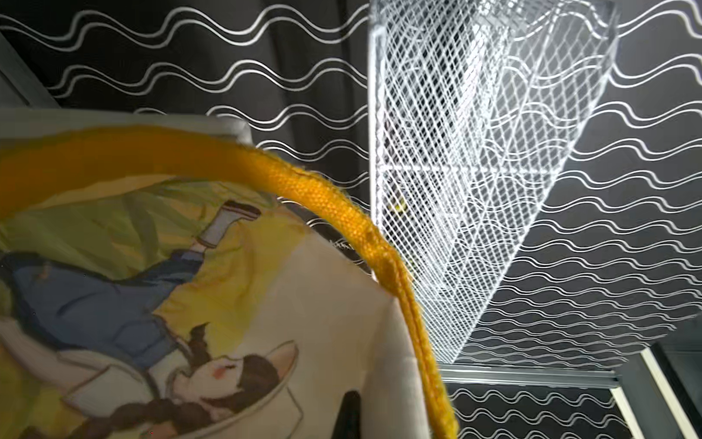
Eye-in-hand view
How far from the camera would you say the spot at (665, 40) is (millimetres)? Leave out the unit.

223

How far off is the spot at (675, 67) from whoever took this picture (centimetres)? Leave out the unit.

23.8

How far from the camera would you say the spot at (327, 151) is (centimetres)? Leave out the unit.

33.6

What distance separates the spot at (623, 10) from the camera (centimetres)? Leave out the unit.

21.1

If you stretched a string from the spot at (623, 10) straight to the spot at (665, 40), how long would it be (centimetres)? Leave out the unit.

5.2

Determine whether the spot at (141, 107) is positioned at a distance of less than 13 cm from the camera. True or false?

False

